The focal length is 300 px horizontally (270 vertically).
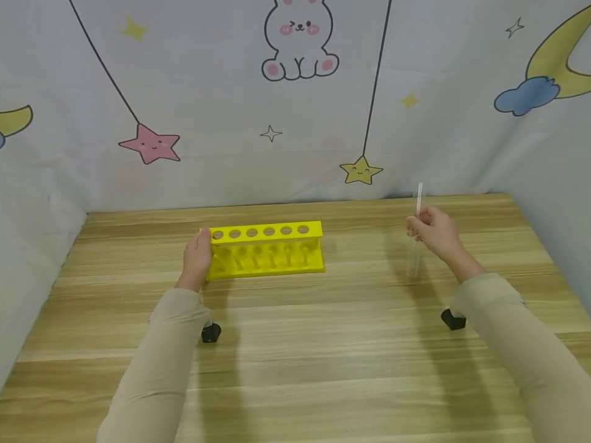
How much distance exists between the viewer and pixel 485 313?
1.231ft

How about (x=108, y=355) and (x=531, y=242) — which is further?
(x=531, y=242)

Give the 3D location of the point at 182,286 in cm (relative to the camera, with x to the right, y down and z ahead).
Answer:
(-17.8, 11.3, 47.5)

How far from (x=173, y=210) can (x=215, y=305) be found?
0.285 meters

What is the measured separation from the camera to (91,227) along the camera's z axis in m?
0.684

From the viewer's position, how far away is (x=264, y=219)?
0.682m

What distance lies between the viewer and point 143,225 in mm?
683

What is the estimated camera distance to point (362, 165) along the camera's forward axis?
2.063 feet

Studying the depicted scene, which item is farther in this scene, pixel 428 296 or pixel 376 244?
pixel 376 244

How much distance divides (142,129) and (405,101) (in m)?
0.446

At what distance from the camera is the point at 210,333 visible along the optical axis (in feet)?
1.528

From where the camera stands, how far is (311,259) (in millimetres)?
604

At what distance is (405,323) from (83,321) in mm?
592

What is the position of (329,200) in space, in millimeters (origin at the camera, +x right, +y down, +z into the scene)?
(83, -55, 729)

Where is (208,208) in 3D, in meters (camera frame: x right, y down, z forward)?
(-0.204, -0.035, 0.712)

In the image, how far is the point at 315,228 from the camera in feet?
1.840

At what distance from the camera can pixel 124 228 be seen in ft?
2.229

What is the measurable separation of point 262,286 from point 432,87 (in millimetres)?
488

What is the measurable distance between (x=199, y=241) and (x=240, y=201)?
0.620ft

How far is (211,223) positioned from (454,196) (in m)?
0.574
